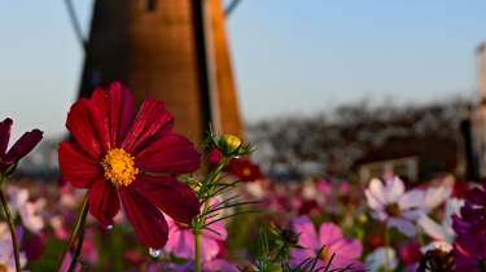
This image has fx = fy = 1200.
**Range to the magenta cosmos flower at (130,162)?
1: 585 millimetres
2: 363 millimetres**
1

**How far is the magenta cosmos flower at (130,162) to the point at (96,171)?
1: 132 millimetres
2: 34 millimetres
3: 67 millimetres
4: 17 millimetres**
4

**At what distance from the camera does the point at (96,171) appear?
1: 910 millimetres
2: 585 millimetres**
2

**Please report the distance between the lens and the point at (110,104).
1: 311 millimetres
2: 1131 millimetres
3: 593 millimetres
4: 163 millimetres**
3

